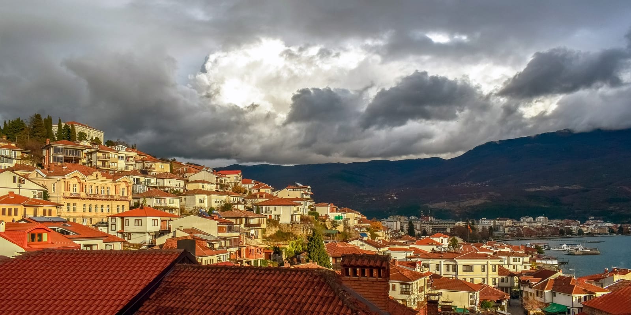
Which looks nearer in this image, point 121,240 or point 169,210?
point 121,240

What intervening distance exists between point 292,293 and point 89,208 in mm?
58748

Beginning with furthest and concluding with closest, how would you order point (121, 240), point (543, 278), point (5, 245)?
1. point (543, 278)
2. point (121, 240)
3. point (5, 245)

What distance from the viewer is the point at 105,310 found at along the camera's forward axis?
9.52 meters

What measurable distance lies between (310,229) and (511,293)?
96.8ft

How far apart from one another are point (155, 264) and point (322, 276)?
12.5 ft

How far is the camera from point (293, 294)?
9305mm

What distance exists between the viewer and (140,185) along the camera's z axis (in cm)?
7394

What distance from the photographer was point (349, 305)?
8.64 m

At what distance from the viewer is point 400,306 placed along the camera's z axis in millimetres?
11211

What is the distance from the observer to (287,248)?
64000mm

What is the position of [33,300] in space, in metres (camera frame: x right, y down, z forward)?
(-5.68, 2.89, 9.87)

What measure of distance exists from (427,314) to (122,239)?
121 ft

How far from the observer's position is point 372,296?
34.6ft

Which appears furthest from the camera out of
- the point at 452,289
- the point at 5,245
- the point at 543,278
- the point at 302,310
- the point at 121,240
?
the point at 543,278

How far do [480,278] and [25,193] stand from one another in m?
57.4

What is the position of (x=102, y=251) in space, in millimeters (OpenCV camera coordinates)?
(-5010, 2218, 11500)

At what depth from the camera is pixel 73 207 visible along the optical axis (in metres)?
58.7

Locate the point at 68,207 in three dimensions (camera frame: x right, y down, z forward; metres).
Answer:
(-29.26, 5.95, 58.03)

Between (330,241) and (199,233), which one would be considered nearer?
(199,233)

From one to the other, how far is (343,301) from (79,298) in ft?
17.6

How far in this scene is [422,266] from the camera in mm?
63656

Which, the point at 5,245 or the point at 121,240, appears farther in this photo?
the point at 121,240
